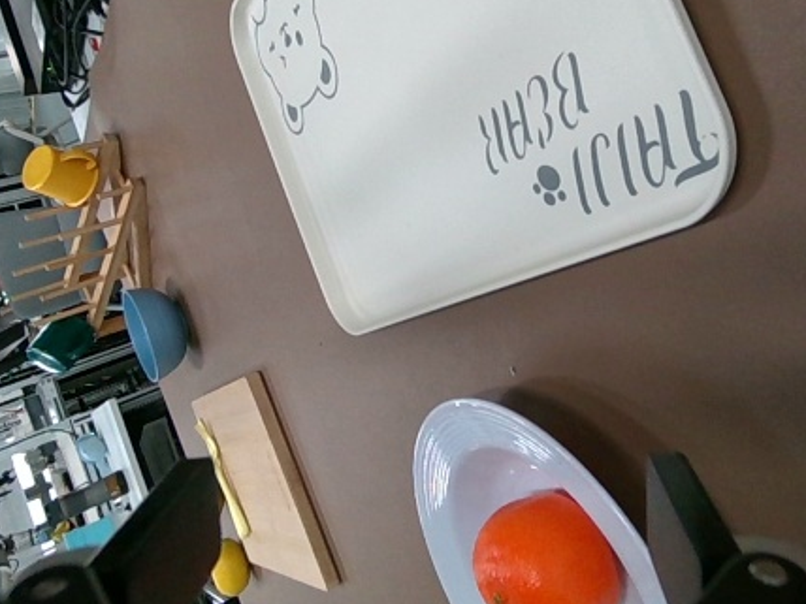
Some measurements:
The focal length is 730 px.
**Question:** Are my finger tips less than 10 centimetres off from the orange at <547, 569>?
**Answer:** No.

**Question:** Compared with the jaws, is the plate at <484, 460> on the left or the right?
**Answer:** Right.

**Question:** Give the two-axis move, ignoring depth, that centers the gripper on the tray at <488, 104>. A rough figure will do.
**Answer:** Right by 2 centimetres, up by 8 centimetres.

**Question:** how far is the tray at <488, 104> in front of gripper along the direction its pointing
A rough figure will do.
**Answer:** 20 centimetres.

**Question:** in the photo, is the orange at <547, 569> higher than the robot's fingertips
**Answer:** No.

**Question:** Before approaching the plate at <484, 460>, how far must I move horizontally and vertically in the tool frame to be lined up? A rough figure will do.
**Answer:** Right by 1 centimetre, down by 11 centimetres.

